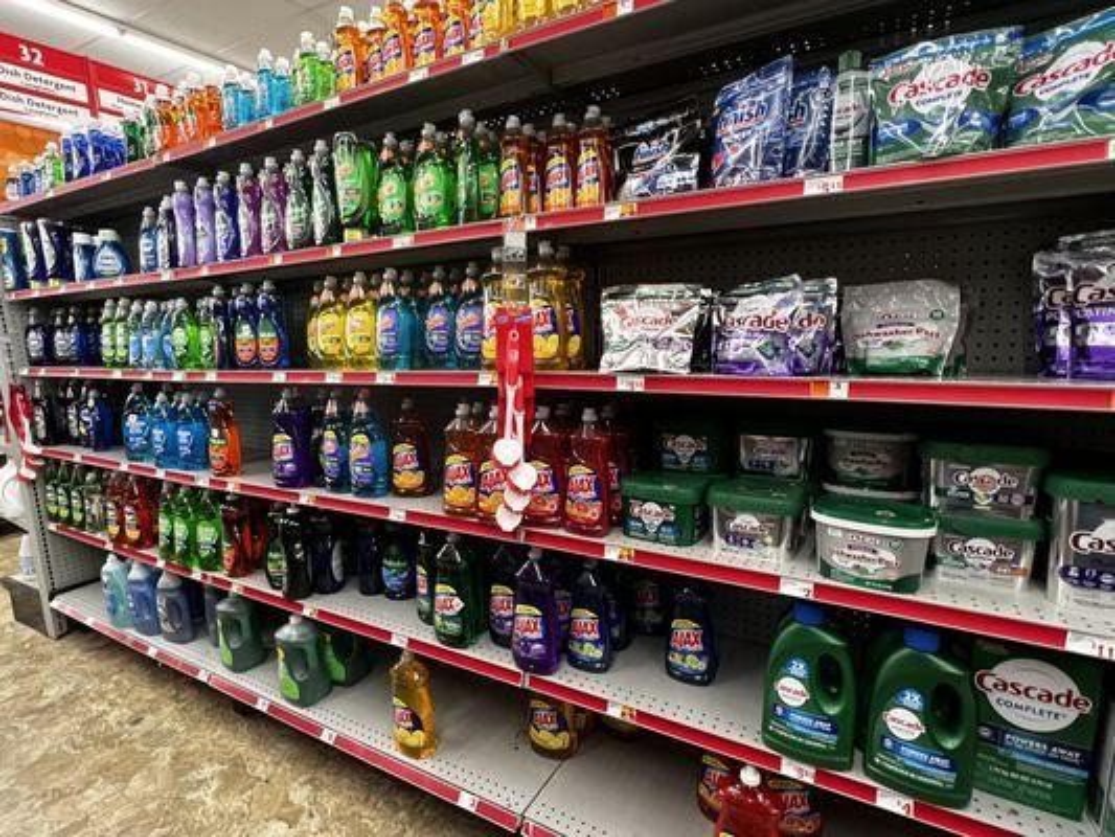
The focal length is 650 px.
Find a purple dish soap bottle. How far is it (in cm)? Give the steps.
Pixel: (536, 618)
Endpoints: (532, 549), (538, 672)
Span in the image = sqrt((538 - 532)^2 + (672 - 549)^2) = 123 px
Real span: about 24.9 cm
Depth = focal length * real span / span in the image = 650 * 24.9 / 123 = 131.6 cm
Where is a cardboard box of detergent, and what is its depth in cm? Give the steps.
Pixel: (1036, 725)
Endpoints: (1021, 647), (1051, 812)
Span in the image = sqrt((1051 - 1021)^2 + (812 - 647)^2) = 168 px
Real span: about 24.5 cm
Depth = focal length * real span / span in the image = 650 * 24.5 / 168 = 94.8 cm
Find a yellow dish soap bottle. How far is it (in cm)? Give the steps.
Pixel: (549, 310)
Endpoints: (544, 241), (551, 367)
Span in the image = sqrt((551 - 544)^2 + (367 - 241)^2) = 126 px
Real span: about 24.6 cm
Depth = focal length * real span / span in the image = 650 * 24.6 / 126 = 126.9 cm
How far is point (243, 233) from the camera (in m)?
1.701
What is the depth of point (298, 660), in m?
1.691
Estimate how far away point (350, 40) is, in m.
1.453
